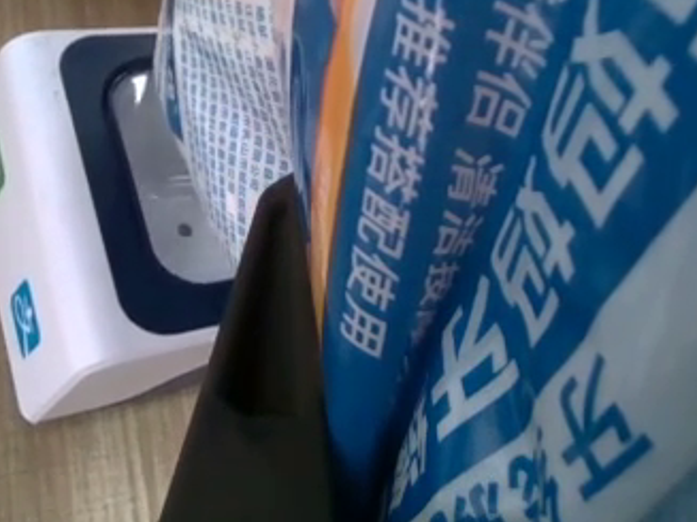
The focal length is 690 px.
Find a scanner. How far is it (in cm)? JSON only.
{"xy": [86, 224], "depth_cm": 16.8}
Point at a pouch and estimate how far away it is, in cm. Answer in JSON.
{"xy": [555, 182], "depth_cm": 5.7}
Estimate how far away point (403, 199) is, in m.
0.068
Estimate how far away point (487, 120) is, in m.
0.063
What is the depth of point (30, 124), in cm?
17.8
